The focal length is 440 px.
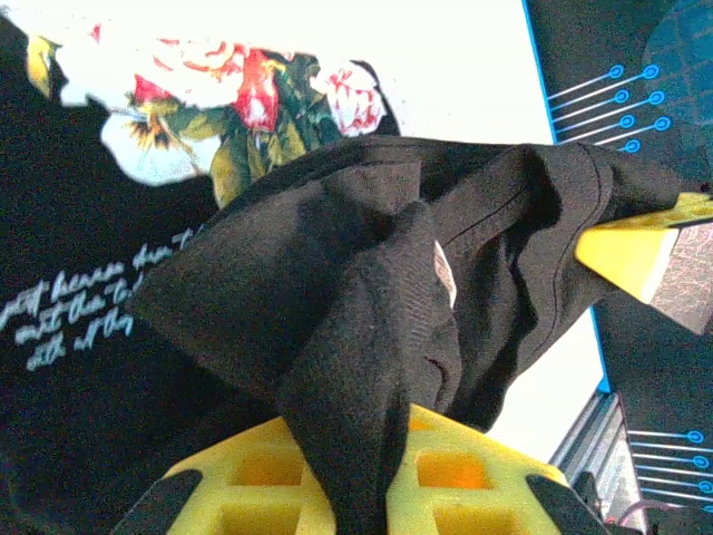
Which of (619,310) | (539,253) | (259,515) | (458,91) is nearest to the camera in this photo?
(259,515)

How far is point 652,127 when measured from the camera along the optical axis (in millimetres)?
597

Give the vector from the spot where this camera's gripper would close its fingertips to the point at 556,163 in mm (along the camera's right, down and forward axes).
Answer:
(76, -74, 73)

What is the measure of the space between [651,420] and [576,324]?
0.224 meters

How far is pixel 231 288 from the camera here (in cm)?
8.3

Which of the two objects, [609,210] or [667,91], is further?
[667,91]

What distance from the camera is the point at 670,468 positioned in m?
0.635

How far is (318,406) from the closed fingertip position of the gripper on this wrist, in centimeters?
3.2

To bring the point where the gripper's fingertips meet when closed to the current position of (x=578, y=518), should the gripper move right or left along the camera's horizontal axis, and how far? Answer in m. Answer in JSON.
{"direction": "right", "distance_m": 0.026}

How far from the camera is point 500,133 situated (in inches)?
19.17

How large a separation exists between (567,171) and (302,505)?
16.0 cm

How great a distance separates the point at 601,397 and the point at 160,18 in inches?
26.22

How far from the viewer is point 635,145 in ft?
2.009

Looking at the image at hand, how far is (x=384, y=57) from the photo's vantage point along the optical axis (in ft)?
1.100

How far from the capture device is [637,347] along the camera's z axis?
2.104ft

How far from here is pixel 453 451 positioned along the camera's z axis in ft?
0.229

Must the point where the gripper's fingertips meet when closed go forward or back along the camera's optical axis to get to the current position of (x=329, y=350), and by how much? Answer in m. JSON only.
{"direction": "back", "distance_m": 0.025}

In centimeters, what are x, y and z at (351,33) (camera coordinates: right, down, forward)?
(-0.4, -16.7, 30.9)

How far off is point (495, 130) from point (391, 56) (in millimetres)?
184

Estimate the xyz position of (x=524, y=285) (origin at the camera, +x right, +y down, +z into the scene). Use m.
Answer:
(0.073, 0.008, 0.187)

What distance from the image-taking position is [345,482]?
60 mm

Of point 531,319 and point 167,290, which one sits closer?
point 167,290

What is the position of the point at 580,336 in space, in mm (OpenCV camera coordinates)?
(301, 93, 578)

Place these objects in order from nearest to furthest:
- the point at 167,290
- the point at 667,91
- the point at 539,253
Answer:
the point at 167,290 < the point at 539,253 < the point at 667,91

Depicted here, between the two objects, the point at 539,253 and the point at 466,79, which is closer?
the point at 539,253

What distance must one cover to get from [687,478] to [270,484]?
78.8cm

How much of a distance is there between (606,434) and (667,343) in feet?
0.522
